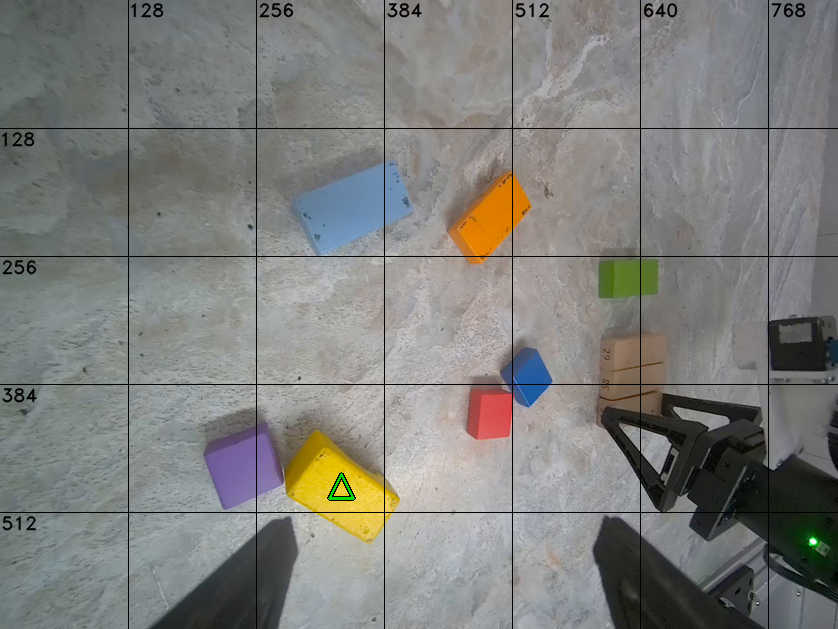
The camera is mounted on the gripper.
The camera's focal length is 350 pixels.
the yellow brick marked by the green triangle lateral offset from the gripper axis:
Left 5 centimeters
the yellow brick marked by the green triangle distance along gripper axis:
8 centimeters
